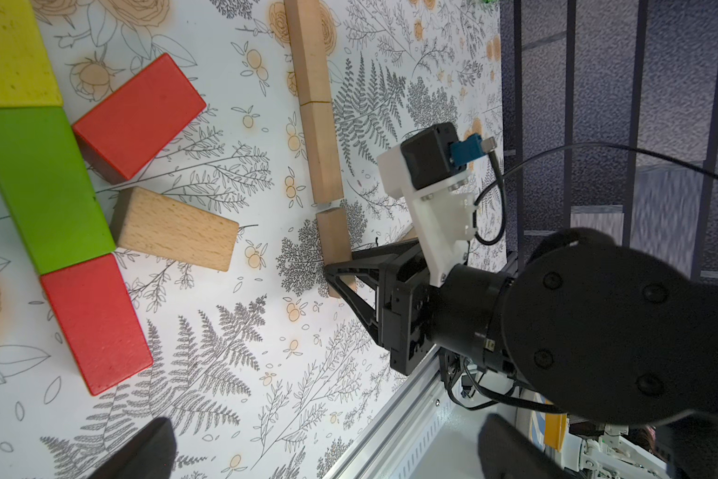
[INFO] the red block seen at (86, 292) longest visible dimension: 56 mm
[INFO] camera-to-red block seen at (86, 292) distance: 140 mm
